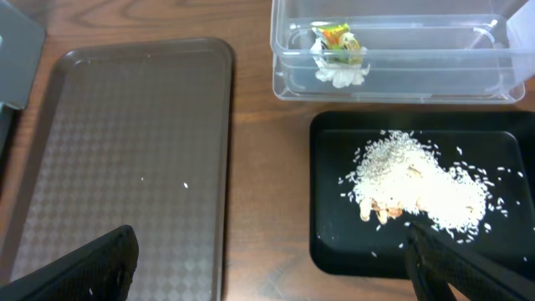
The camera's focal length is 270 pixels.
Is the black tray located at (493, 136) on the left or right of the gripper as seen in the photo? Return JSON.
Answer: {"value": "right"}
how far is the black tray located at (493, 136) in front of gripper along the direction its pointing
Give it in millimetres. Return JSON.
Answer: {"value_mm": 241}
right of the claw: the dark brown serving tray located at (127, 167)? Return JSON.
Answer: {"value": false}
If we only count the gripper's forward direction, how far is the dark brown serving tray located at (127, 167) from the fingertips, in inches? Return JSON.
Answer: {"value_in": 10.4}
